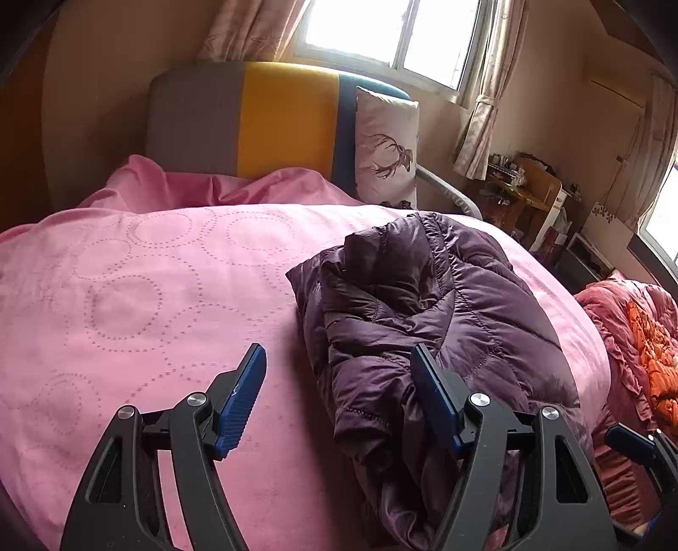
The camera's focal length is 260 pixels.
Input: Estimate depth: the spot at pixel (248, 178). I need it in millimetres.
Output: It's about 907 mm away.
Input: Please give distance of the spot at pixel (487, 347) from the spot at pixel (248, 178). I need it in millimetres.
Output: Somewhere around 1001 mm.
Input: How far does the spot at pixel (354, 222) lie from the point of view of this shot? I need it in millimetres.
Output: Somewhere near 441 mm.
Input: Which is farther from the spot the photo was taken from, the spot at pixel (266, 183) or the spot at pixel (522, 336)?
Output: The more distant is the spot at pixel (266, 183).
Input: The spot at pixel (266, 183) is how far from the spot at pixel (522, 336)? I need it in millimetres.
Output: About 900 mm.
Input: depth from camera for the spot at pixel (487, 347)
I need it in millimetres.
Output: 126 mm or so.
